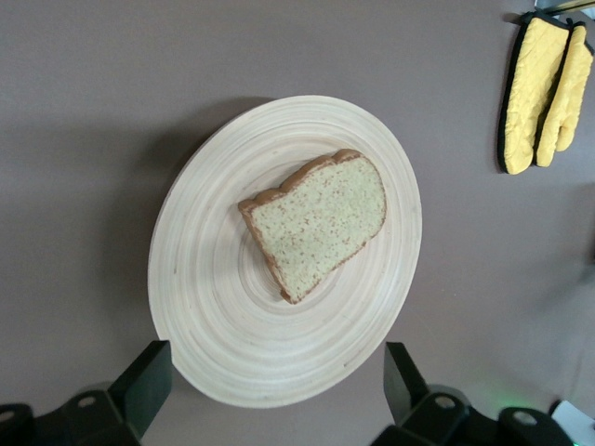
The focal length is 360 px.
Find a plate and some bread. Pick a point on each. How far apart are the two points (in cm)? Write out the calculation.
Plate: at (251, 348), depth: about 35.2 cm
Bread: at (309, 225), depth: about 34.4 cm
Gap in the image plane: about 13.3 cm
Depth gap = 35.2 - 34.4 = 0.8 cm
Distance = sqrt(gap in the image plane^2 + depth gap^2) = sqrt(13.3^2 + 0.8^2) = 13.3 cm
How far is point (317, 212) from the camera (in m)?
0.34
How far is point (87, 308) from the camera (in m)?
0.28
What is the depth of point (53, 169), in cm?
24.8
